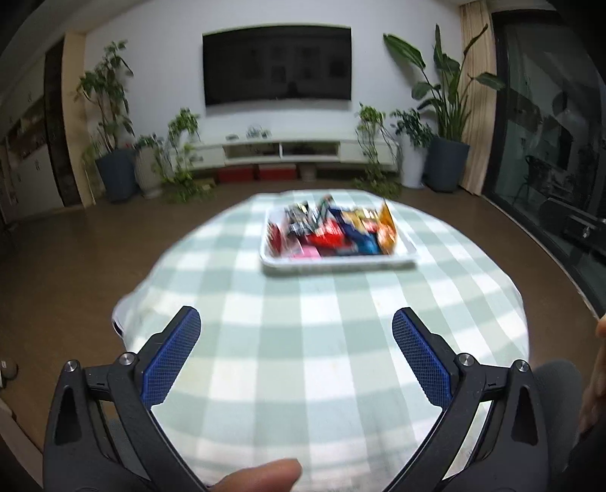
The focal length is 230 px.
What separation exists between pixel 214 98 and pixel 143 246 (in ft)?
4.817

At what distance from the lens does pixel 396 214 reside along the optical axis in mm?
583

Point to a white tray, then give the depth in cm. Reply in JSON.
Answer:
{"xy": [341, 262], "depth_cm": 38.8}

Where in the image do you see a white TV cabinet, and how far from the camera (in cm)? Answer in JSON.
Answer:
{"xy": [280, 149], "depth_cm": 192.9}

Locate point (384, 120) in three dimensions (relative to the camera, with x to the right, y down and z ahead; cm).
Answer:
(84.8, -116.1, 188.3)

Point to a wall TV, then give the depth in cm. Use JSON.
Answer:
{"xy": [275, 64], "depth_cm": 165.3}

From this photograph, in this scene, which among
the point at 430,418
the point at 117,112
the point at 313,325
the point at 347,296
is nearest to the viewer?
the point at 430,418

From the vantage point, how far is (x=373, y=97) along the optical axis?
5.989 feet

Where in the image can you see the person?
[261, 473]

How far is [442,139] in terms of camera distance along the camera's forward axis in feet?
5.439

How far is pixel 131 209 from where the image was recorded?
1.791m

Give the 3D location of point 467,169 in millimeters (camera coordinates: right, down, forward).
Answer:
(1870, -800, 1952)

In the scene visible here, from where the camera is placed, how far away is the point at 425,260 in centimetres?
41.3

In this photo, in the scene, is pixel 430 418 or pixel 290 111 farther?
pixel 290 111

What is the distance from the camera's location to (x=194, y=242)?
47.6 cm

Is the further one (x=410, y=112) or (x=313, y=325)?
(x=410, y=112)

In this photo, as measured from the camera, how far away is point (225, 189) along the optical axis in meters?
2.011

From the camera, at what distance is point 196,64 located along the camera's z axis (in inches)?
62.11

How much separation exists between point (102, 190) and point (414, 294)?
3110 millimetres

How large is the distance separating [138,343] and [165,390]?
0.864ft

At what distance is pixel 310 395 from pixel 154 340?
20.9 cm
